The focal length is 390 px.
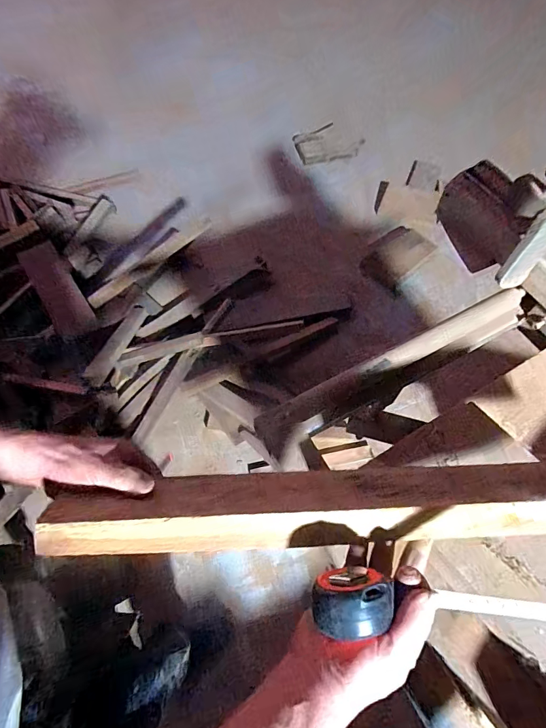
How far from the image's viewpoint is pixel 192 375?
142.2 centimetres

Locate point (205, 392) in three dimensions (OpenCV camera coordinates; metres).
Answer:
(-0.242, 0.107, 1.426)

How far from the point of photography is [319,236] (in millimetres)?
1767

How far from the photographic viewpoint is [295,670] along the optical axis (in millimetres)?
284

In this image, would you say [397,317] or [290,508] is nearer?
[290,508]

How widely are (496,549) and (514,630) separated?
77 mm

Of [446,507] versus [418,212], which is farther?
[418,212]

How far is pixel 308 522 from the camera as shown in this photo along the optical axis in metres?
0.329

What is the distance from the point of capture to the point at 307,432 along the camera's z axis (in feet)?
1.871

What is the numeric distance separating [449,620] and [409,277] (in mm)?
1486

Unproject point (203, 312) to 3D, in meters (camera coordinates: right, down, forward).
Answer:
(-0.271, -0.197, 1.561)

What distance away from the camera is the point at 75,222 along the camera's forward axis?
5.535ft

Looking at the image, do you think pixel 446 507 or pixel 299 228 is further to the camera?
pixel 299 228

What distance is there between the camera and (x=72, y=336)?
4.361 feet

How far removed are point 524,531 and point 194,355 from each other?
47.27 inches

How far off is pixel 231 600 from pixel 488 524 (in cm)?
102.3

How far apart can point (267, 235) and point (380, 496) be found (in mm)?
1573

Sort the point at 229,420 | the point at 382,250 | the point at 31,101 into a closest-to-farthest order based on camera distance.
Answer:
1. the point at 229,420
2. the point at 382,250
3. the point at 31,101

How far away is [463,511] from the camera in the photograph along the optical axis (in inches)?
13.03

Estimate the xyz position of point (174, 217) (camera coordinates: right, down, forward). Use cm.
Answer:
(-45.1, -67.4, 188.5)

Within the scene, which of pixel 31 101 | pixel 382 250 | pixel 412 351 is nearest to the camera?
pixel 412 351

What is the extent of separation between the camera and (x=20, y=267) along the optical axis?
4.599 ft

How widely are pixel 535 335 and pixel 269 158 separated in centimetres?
175.4
